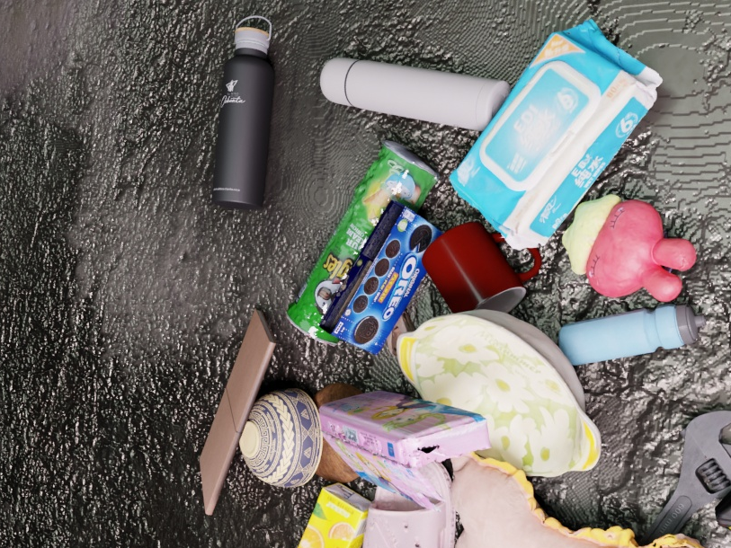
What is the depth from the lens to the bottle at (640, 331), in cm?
75.0
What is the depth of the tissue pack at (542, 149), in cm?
78.4
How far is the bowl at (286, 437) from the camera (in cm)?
93.1
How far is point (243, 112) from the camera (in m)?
0.968
